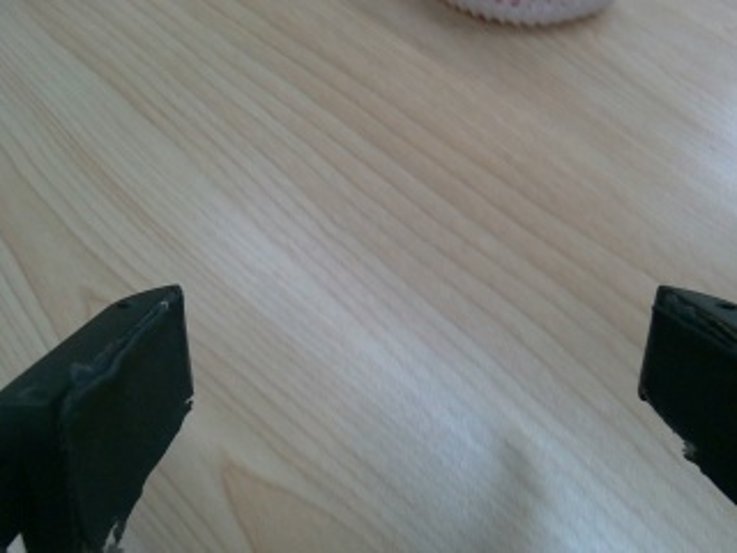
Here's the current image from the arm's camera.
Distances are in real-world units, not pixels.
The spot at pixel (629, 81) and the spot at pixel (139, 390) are 22 cm apart.
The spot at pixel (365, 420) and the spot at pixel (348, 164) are 9 cm apart.
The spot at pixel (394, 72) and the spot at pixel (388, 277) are 10 cm apart.
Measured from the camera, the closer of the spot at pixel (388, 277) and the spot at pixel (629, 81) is the spot at pixel (388, 277).
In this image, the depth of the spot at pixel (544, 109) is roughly 20 cm.
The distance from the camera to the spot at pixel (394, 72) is 21 cm.
